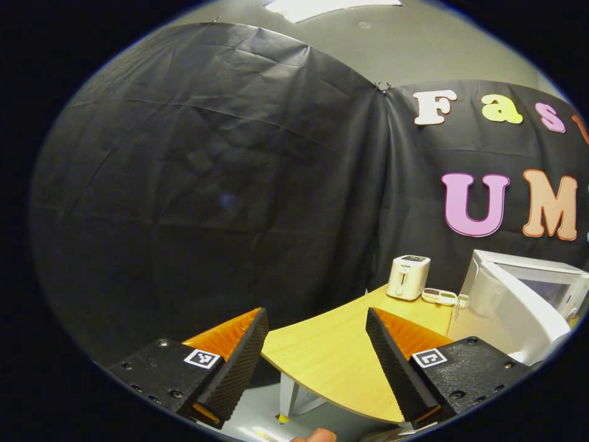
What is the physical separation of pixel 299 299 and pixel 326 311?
185mm

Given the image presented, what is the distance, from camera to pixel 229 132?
0.463 metres

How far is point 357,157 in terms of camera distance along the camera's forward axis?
2.429 ft

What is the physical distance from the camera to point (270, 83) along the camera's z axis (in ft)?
1.662

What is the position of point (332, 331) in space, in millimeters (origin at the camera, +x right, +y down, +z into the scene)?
(81, 291, 383)

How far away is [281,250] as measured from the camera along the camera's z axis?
1.895 ft

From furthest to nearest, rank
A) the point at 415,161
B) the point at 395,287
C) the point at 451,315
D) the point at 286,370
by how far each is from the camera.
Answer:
1. the point at 415,161
2. the point at 395,287
3. the point at 451,315
4. the point at 286,370

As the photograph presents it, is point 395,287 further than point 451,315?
Yes

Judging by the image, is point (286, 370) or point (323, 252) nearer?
point (286, 370)

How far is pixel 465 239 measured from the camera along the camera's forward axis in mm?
560

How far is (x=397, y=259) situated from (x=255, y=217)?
49.6 cm

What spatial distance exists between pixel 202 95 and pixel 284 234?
0.539 m

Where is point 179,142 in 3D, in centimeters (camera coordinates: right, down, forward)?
(-29.4, -22.2, 39.3)

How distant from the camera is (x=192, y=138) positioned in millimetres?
411

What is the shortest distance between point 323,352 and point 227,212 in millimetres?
427

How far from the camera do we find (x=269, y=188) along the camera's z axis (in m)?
0.543

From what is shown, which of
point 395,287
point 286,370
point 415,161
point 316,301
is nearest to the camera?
point 286,370

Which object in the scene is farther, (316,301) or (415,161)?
(415,161)

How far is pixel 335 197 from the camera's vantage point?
0.685 metres

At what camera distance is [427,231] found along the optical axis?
711mm

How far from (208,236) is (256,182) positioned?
0.673ft

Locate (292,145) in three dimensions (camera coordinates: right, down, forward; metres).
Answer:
(-0.011, -0.271, 0.576)

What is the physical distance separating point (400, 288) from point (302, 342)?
0.413 meters
